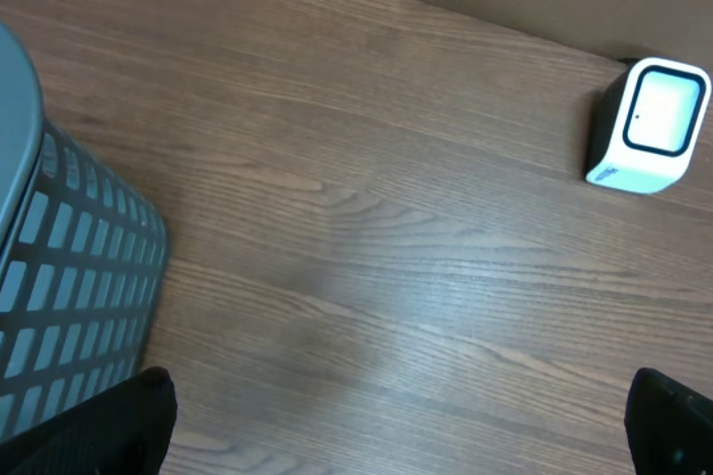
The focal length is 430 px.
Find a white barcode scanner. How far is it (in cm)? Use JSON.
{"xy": [652, 105], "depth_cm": 43.9}
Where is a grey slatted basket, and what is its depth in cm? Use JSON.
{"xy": [65, 231], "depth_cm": 24.9}
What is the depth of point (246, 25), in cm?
49.8
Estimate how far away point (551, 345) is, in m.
0.47
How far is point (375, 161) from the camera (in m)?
0.49
